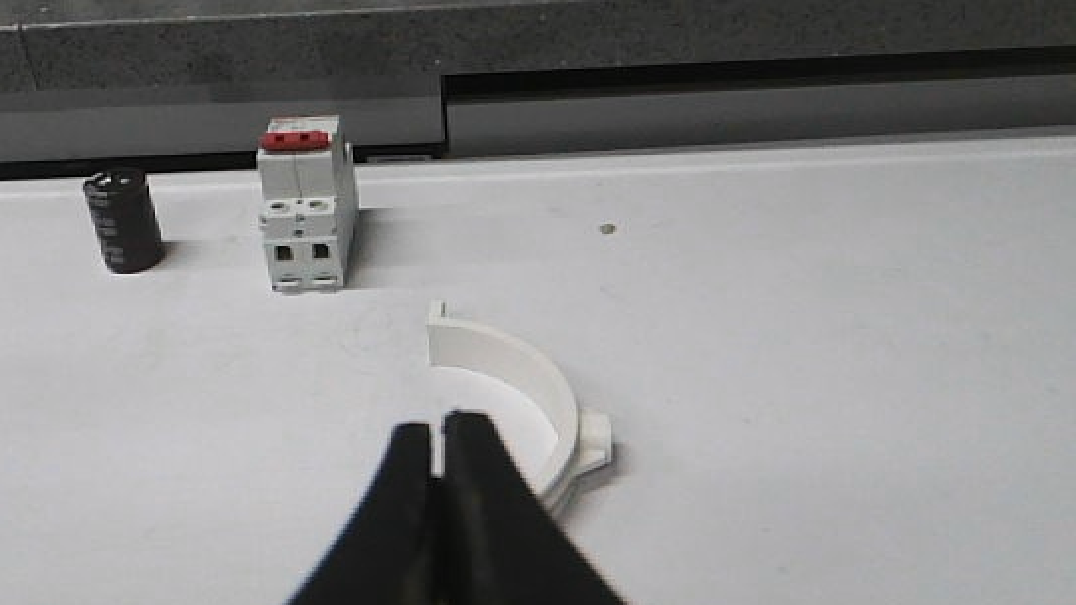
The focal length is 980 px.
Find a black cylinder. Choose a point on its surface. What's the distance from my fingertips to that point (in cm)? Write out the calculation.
Where the fingertips would meet: at (459, 495), depth: about 11.7 cm
Black cylinder: at (120, 205), depth: about 47.0 cm
Forward = object depth - fingertip depth = 47.0 - 11.7 = 35.3 cm
Right of the fingertips: about -15.3 cm
Down from the fingertips: about -4.2 cm
Total distance = sqrt(forward^2 + right^2 + down^2) = sqrt(35.3^2 + (-15.3)^2 + (-4.2)^2) = 38.7 cm
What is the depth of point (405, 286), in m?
0.465
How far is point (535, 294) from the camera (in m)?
0.453
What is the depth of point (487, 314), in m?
0.442
